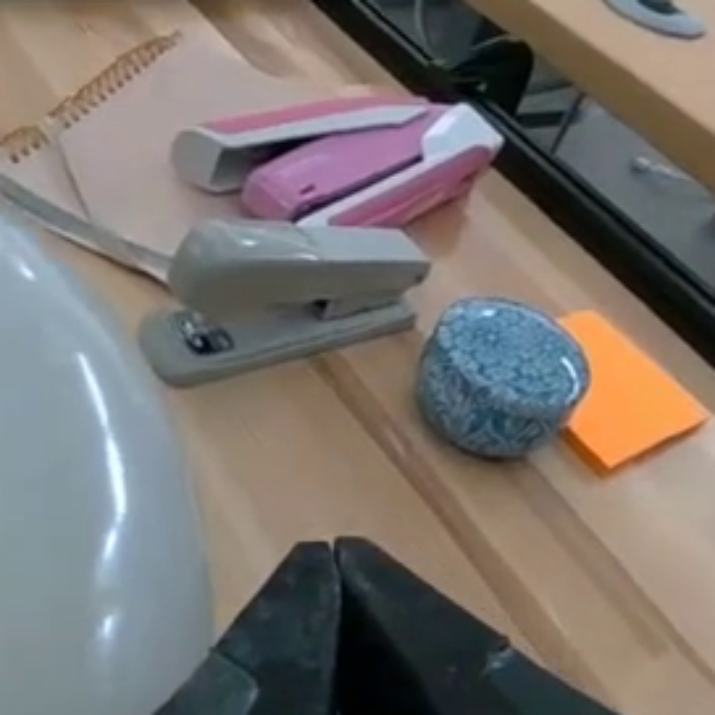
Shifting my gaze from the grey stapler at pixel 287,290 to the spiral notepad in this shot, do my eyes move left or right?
left
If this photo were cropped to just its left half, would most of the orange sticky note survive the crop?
no
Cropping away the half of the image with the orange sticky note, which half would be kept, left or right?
left
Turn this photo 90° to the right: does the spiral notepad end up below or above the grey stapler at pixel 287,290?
above
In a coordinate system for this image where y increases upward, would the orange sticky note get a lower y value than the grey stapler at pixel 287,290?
yes
